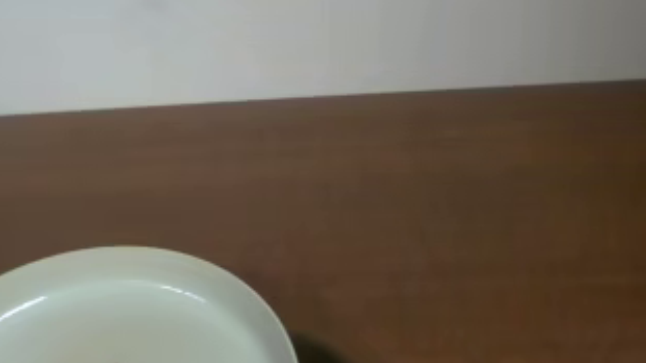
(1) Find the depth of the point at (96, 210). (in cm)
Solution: It's roughly 46.7 centimeters from the lens.
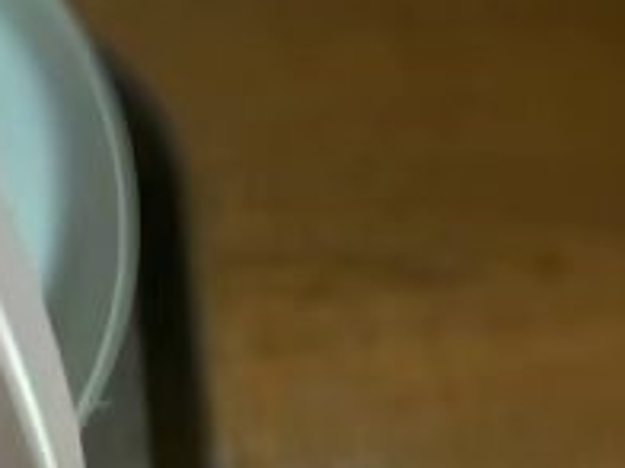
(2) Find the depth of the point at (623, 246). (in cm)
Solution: It's roughly 37.7 centimeters from the lens.
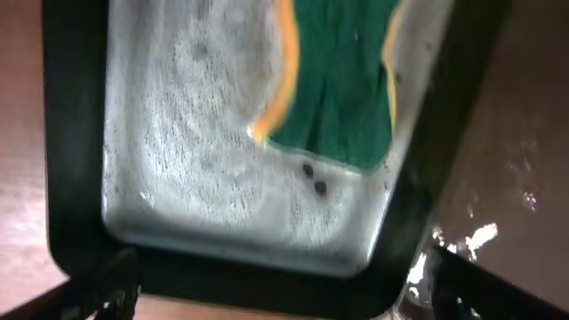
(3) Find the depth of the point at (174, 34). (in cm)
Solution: It's roughly 15.2 centimeters from the lens.
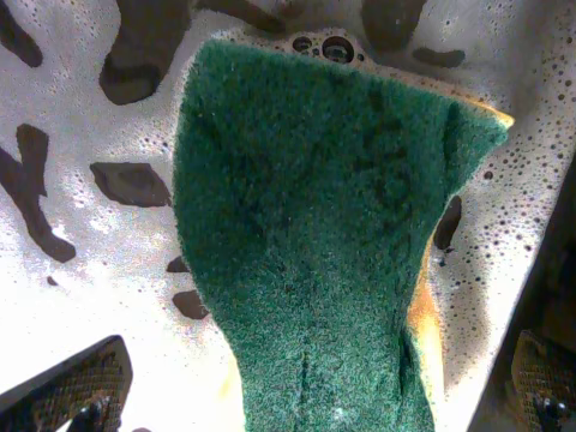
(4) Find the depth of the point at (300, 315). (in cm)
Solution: It's roughly 8.9 centimeters from the lens.
